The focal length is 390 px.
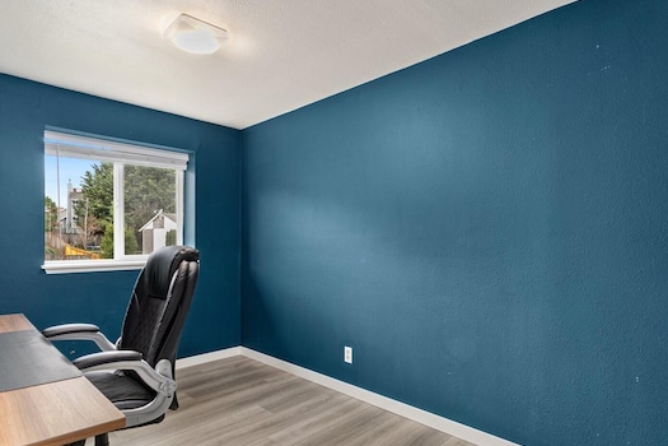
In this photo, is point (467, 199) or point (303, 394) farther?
point (303, 394)

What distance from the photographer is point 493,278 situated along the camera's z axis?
89.1 inches

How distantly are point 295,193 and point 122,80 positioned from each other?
61.8 inches

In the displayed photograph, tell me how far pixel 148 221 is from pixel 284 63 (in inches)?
76.2

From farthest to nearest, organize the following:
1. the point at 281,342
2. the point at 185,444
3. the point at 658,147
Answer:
the point at 281,342, the point at 185,444, the point at 658,147

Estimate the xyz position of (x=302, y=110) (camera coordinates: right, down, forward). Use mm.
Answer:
(-287, -985, 3426)

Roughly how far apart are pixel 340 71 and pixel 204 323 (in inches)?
99.7

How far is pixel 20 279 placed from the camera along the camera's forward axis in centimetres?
262

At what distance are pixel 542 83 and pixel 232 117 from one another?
2.59 meters

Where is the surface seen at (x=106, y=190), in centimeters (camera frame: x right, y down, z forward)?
(-195, -28, 320)

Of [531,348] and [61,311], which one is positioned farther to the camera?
[61,311]

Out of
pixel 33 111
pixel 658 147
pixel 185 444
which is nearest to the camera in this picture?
pixel 658 147

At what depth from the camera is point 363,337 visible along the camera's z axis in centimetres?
288

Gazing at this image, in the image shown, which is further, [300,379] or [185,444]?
[300,379]

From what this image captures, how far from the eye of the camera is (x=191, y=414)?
2521 mm

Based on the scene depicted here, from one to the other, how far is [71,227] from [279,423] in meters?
2.23

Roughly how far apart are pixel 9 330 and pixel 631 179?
10.1ft

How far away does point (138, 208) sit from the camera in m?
3.38

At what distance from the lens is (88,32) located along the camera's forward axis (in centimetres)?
211

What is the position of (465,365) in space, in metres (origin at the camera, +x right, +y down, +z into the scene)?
(0.79, 0.86, 2.35)

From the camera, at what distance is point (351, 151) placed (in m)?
3.02

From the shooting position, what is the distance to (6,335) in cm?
172

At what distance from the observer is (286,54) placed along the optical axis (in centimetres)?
245
